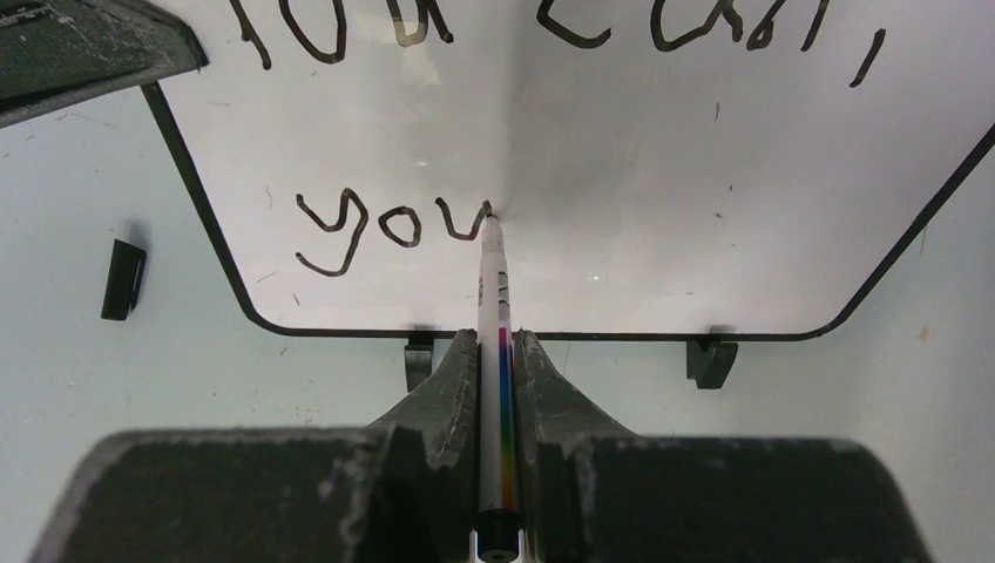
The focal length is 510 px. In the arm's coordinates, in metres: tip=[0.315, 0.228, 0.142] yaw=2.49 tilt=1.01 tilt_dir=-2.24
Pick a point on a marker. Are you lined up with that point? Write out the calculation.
Marker: pixel (499, 521)
Where the gripper would land if lowered straight down: (499, 341)
Gap right in the picture ≈ -0.001 m
Gap up in the picture ≈ -0.031 m
Picture right, in the arm's axes = (cos(yaw), sin(yaw)) = (cos(2.49), sin(2.49)) = (-0.795, 0.606)
Picture up, in the arm's axes = (-sin(yaw), cos(yaw)) = (-0.606, -0.795)
Move = gap right × picture right + gap up × picture up = -0.001 × (-0.795, 0.606) + (-0.031) × (-0.606, -0.795) = (0.020, 0.024) m
Target = tip + move = (0.315, 0.228) + (0.020, 0.024) = (0.335, 0.252) m
Distance to move = √(0.020² + 0.024²) = 0.031 m
Lined up (within 0.02 m)? 0.031 ≥ 0.02, so no
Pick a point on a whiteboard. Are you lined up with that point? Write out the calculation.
Whiteboard: pixel (710, 170)
Where the gripper would land if lowered straight down: (499, 341)
Gap right in the picture ≈ 0.079 m
Gap up in the picture ≈ 0.064 m
Picture right, in the arm's axes = (cos(yaw), sin(yaw)) = (cos(2.49), sin(2.49)) = (-0.795, 0.606)
Picture up, in the arm's axes = (-sin(yaw), cos(yaw)) = (-0.606, -0.795)
Move = gap right × picture right + gap up × picture up = 0.079 × (-0.795, 0.606) + 0.064 × (-0.606, -0.795) = (-0.102, -0.003) m
Target = tip + move = (0.315, 0.228) + (-0.102, -0.003) = (0.213, 0.225) m
Distance to move = √((-0.102)² + (-0.003)²) = 0.102 m
Lined up (within 0.02 m)? 0.102 ≥ 0.02, so no
